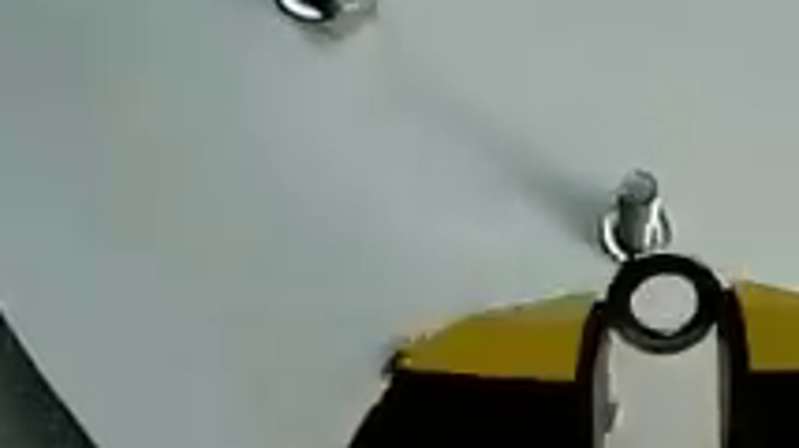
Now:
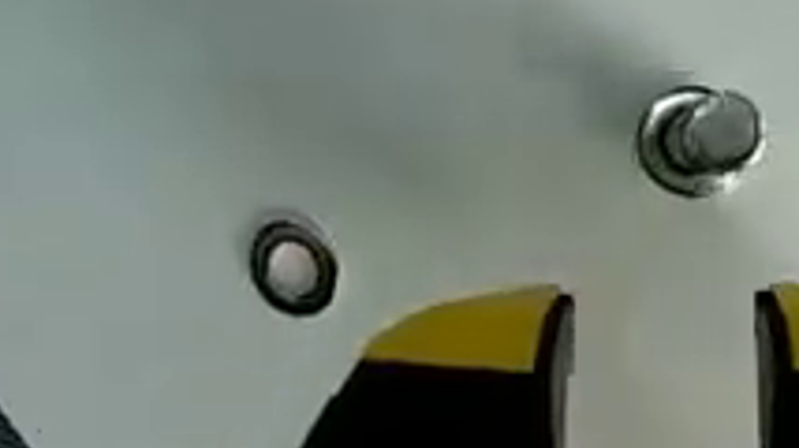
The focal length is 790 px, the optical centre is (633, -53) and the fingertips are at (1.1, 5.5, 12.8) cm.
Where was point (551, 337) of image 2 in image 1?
[593, 346]
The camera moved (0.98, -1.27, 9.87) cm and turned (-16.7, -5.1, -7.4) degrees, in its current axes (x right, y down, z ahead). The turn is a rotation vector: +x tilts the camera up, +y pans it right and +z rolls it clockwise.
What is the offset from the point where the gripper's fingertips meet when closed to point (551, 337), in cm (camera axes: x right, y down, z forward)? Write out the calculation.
Same point in image 1: (593, 346)
Lens distortion: too large to triangulate
Estimated depth: about 9.0 cm
Right of the camera: about -1.0 cm
Down from the camera: about 4.9 cm
Offset = (right, down, depth) - fingertips = (-1.0, 4.9, 9.0) - (1.1, 5.5, 12.8) = (-2.1, -0.6, -3.8) cm
Would the fingertips close on that exact spot? maybe
